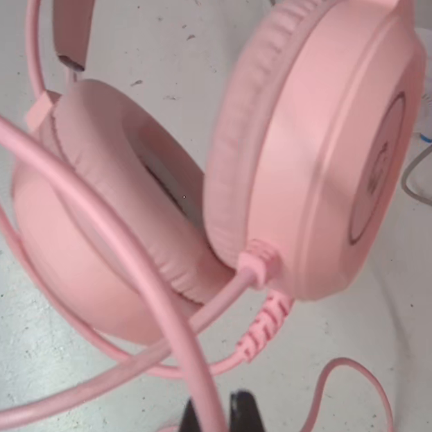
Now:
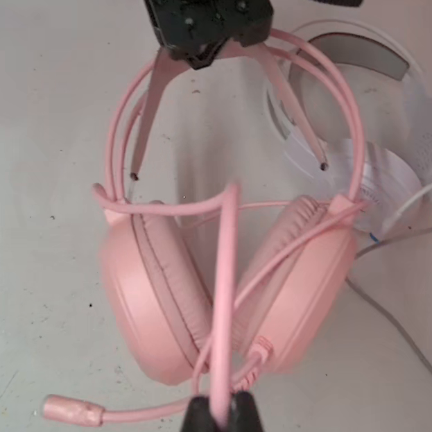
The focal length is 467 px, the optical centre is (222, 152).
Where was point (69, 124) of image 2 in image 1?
hidden
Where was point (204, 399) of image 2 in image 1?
on the gripper
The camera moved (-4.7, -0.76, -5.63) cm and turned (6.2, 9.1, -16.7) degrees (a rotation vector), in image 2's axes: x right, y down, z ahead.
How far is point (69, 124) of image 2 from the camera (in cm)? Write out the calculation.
Match in image 1: hidden, so can't triangulate
Depth by eye ~ 44.9 cm
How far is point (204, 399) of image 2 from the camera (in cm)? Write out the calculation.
Match in image 1: it moves with the camera, so can't triangulate
Depth by eye ~ 8.7 cm
